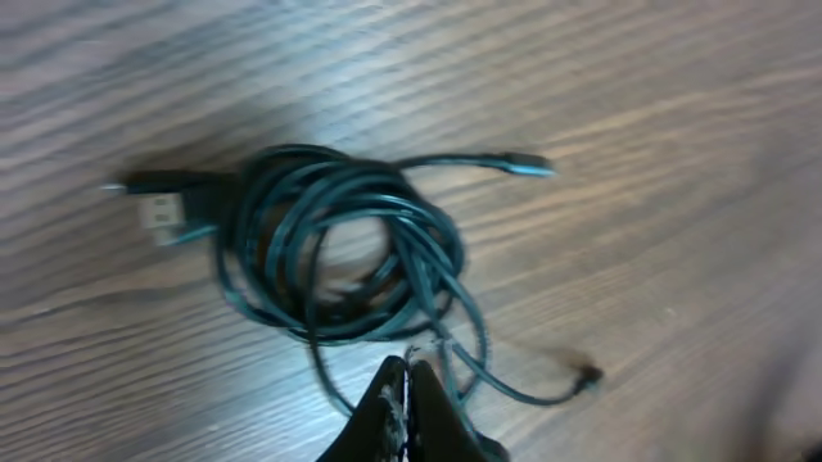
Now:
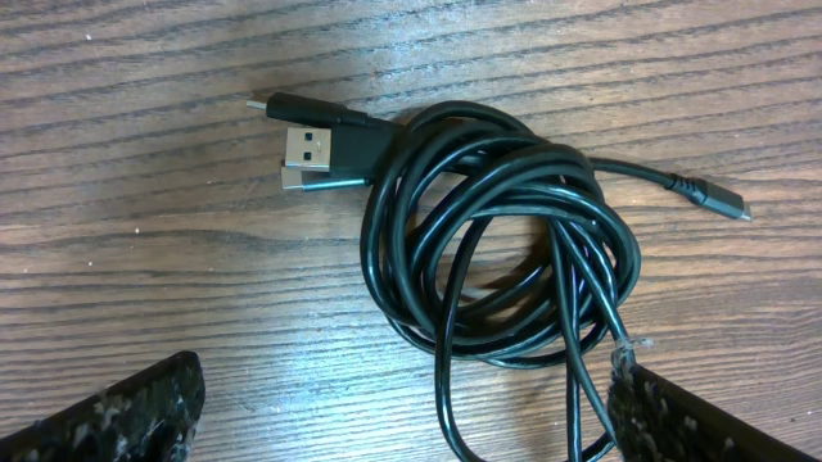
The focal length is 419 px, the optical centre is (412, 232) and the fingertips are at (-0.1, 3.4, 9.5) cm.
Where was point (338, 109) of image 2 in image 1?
[182, 174]
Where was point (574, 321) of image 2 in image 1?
[427, 295]
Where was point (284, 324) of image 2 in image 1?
[196, 354]
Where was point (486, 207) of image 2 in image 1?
[317, 222]
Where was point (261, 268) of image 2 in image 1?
[162, 313]
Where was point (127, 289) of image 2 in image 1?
[46, 361]
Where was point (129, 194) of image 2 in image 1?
[25, 283]
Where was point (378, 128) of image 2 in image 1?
[217, 181]
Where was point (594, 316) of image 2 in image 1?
[442, 281]
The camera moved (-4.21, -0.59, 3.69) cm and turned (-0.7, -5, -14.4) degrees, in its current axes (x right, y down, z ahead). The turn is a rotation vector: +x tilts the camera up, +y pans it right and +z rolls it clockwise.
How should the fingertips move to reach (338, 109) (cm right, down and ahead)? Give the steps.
Same point in image 1: (182, 174)
Lens distortion: small
With the camera's turn undone = (182, 174) rotated by (0.7, 5, 14.4) degrees = (248, 122)
Shift in x = 248 - 338 = -90 px
Pixels from centre = 248 - 412 = -164 px
Depth = (focal length * move right - pixels from centre * move ahead) / shift = (419 * (-4.21) - (-164) * 3.69) / (-90) = (-1763.99 - (-605.16)) / (-90) = -1158.83 / (-90) = 12.9 cm
Right of the camera = (x - centre x) * depth / focal length = (338 - 412) * 12.9 / 419 = -2.3 cm
Down from the camera = (y - centre y) * depth / focal length = (109 - 232) * 12.9 / 419 = -3.8 cm
From the fingertips = (right, down, depth) - fingertips = (-2.3, -3.8, 12.9) - (-0.1, 3.4, 9.5) = (-2.2, -7.2, 3.4) cm
Between the fingers? no
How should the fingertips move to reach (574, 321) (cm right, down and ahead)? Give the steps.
Same point in image 1: (427, 295)
Lens distortion: small
With the camera's turn undone = (427, 295) rotated by (0.7, 5, 14.4) degrees = (448, 296)
Shift in x = 448 - 574 = -126 px
Pixels from centre = 448 - 412 = 36 px
Depth = (focal length * move right - pixels from centre * move ahead) / shift = (419 * (-4.21) - 36 * 3.69) / (-126) = (-1763.99 - 132.84) / (-126) = -1896.83 / (-126) = 15.1 cm
Right of the camera = (x - centre x) * depth / focal length = (574 - 412) * 15.1 / 419 = 5.8 cm
Down from the camera = (y - centre y) * depth / focal length = (321 - 232) * 15.1 / 419 = 3.2 cm
From the fingertips = (right, down, depth) - fingertips = (5.8, 3.2, 15.1) - (-0.1, 3.4, 9.5) = (5.9, -0.2, 5.6) cm
Between the fingers? no
